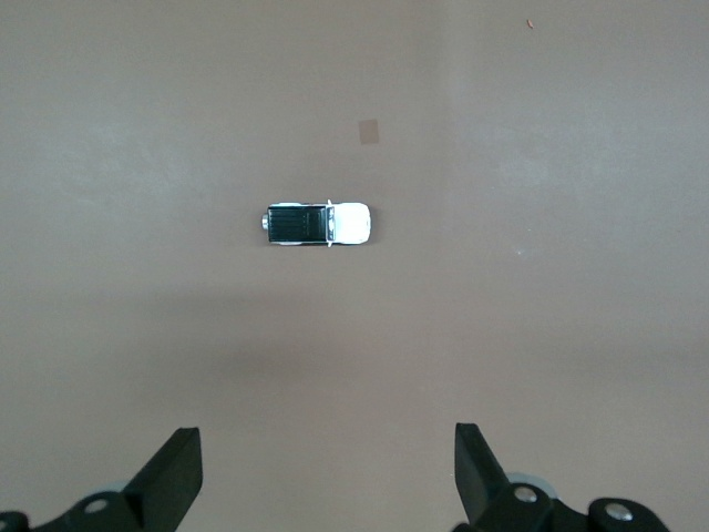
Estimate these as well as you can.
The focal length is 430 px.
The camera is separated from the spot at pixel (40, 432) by 62.8 cm.
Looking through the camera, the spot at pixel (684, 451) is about 56.6 cm away.
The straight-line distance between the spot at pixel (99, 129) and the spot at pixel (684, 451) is 88.8 cm.
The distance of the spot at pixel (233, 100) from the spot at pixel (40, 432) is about 55.7 cm.
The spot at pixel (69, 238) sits 58.8 cm from the camera.
